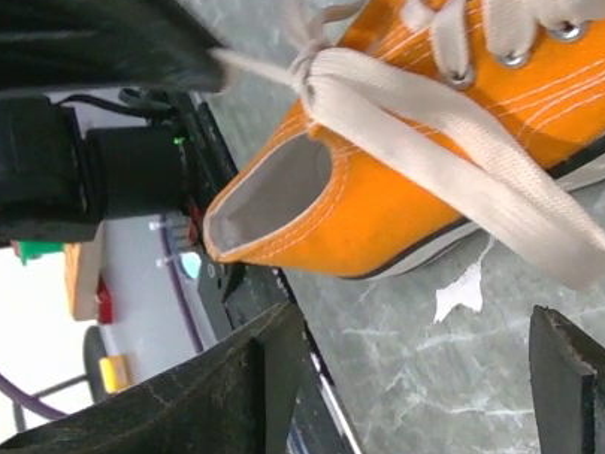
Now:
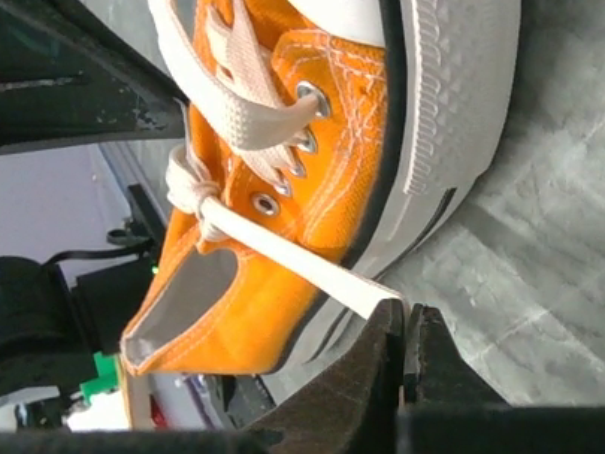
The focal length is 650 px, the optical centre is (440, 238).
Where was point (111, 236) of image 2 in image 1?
[124, 93]
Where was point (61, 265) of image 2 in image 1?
[76, 108]
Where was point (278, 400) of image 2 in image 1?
[302, 301]
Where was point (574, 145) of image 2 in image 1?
out of view
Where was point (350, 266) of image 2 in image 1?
[555, 183]
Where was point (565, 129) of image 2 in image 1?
out of view
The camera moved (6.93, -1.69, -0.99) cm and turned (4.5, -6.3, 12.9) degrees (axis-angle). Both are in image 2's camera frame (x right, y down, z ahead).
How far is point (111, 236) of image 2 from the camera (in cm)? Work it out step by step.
Same point in image 1: (124, 93)
Lens distortion: small
Without the rotation = (124, 93) rotated by (-4.5, 6.3, -12.9) degrees = (193, 213)
Parallax in x = 193 − 111 = 82 px
Pixels from centre = 193 − 440 = -247 px
Depth = (focal length × move right − pixels from centre × move ahead) ÷ parallax = (650 × 6.93 − (-247) × (-0.99)) ÷ 82 = (4504.5 − 244.53) ÷ 82 = 4259.97 ÷ 82 = 52.0 cm
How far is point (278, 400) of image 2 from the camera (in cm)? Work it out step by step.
Same point in image 1: (302, 301)
Lens distortion: small
Without the rotation = (302, 301) rotated by (-4.5, 6.3, -12.9) degrees = (397, 373)
Parallax in x = 397 − 278 = 119 px
Pixels from centre = 397 − 440 = -43 px
Depth = (focal length × move right − pixels from centre × move ahead) ÷ parallax = (650 × 6.93 − (-43) × (-0.99)) ÷ 119 = (4504.5 − 42.57) ÷ 119 = 4461.93 ÷ 119 = 37.5 cm
